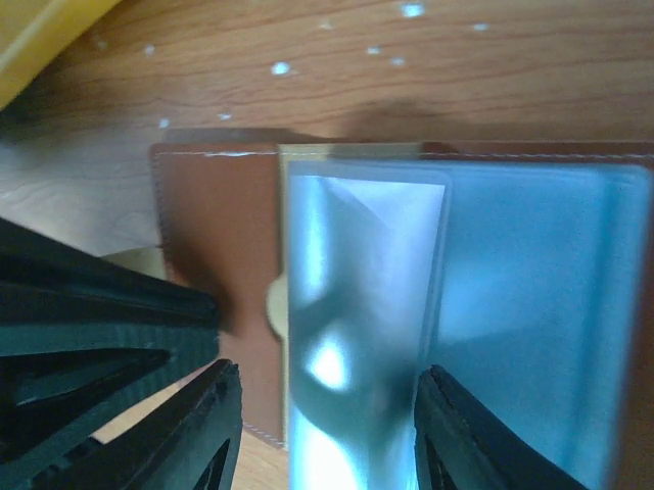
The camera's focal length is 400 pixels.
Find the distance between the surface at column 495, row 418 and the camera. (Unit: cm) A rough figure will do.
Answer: Somewhere near 7 cm.
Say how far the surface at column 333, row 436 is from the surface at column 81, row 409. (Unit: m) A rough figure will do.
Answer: Around 0.08 m, point to point.
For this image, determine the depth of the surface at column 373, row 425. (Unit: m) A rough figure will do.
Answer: 0.10 m or so.
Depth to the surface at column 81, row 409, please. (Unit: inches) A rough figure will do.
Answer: Roughly 5 in.
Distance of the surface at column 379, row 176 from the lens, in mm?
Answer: It's 92 mm away.
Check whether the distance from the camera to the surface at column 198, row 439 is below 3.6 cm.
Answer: no
